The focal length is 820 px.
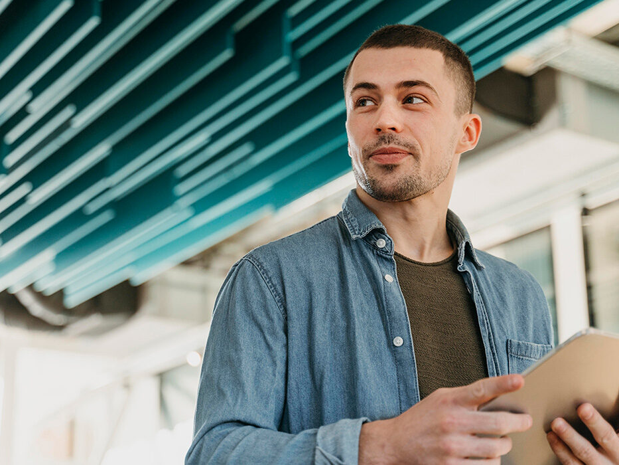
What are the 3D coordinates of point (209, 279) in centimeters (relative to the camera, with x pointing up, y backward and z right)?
(-41, -723, -89)

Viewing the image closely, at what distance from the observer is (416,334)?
132 cm

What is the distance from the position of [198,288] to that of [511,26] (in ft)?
15.7

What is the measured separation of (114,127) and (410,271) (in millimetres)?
2767

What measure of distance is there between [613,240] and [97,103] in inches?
105

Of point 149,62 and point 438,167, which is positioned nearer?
point 438,167

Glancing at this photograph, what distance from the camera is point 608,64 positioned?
3.78 meters

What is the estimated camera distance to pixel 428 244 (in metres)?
1.49

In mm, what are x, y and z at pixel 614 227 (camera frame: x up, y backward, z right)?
(26, -4271, 1596)

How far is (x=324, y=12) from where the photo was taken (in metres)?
3.02

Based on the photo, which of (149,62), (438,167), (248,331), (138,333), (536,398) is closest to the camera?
(536,398)

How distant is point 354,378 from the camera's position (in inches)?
49.4

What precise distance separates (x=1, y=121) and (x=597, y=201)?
3.06 metres

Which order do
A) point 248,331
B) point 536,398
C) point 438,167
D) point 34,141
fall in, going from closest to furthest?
point 536,398 < point 248,331 < point 438,167 < point 34,141

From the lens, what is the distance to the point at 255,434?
3.71ft

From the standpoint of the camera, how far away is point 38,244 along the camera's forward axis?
5139 millimetres

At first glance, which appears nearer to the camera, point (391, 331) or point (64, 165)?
point (391, 331)

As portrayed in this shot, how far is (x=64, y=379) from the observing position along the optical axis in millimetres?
8473

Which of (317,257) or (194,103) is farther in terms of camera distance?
(194,103)

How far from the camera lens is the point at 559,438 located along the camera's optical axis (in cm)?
110

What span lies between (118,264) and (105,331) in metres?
1.92

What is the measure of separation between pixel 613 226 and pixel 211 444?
3.59 m

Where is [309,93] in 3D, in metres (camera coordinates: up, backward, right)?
(0.63, -3.71, 0.00)
